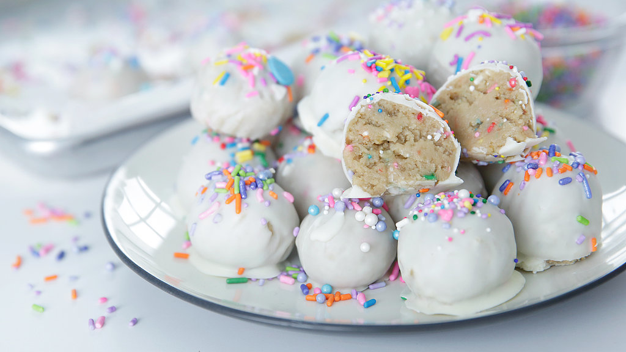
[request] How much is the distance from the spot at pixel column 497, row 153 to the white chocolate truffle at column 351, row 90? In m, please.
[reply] approximately 0.046 metres
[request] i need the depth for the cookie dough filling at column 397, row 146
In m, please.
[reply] approximately 0.237 metres
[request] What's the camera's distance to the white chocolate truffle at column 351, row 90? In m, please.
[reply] approximately 0.254 metres
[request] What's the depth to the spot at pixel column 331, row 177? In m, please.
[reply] approximately 0.260 metres
